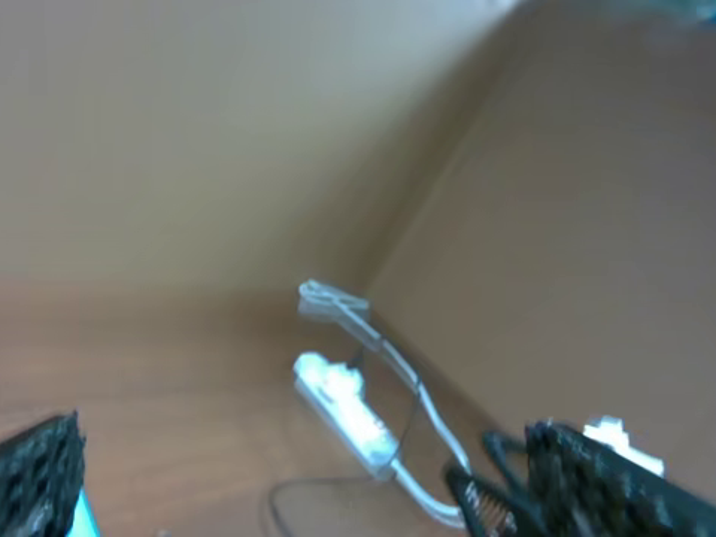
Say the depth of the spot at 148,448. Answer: Looks like 505 mm.
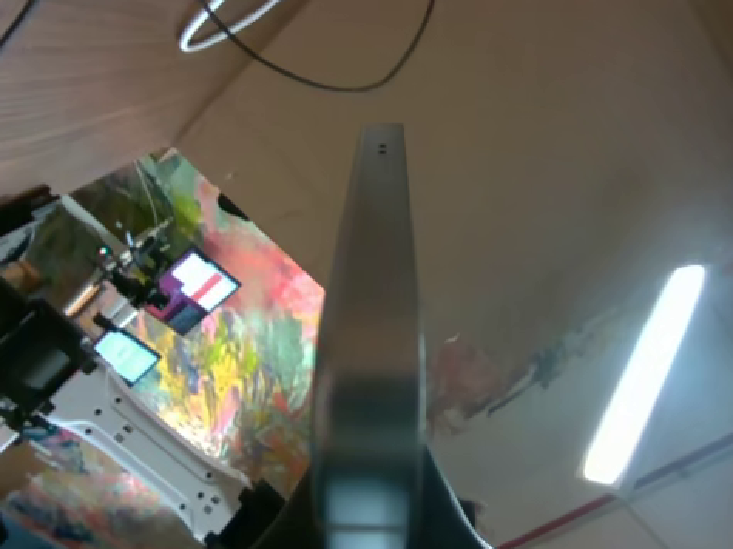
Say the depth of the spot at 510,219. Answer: Looks like 894 mm.
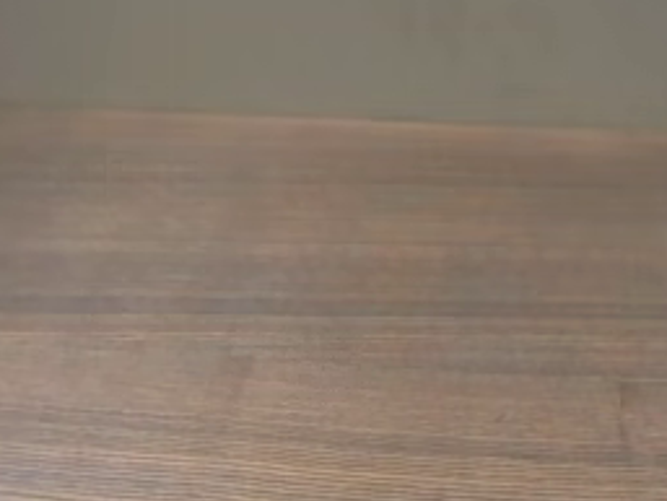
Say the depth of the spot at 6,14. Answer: Looks like 626 mm.
